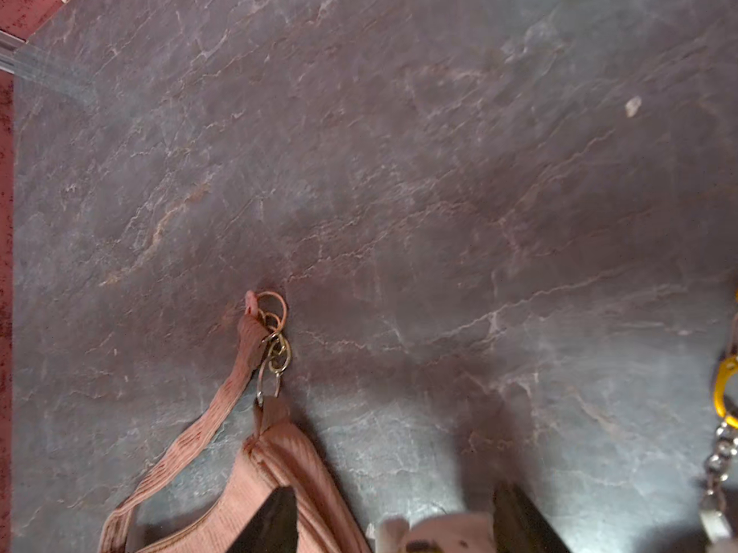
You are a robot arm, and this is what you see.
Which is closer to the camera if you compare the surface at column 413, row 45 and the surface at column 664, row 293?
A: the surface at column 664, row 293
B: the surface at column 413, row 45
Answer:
A
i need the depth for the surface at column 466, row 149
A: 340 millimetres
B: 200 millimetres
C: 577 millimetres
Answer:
B
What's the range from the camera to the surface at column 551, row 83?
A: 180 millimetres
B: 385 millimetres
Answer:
A
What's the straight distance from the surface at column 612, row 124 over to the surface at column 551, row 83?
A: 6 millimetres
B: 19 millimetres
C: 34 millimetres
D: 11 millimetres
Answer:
C
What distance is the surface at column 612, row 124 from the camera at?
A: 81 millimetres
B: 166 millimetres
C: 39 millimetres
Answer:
B
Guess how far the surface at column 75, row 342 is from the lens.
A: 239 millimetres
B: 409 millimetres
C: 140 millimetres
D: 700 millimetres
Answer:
B
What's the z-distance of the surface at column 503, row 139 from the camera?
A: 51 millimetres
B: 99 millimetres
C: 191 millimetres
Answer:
C
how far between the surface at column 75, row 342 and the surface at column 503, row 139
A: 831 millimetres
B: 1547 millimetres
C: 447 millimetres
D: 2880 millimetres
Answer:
C
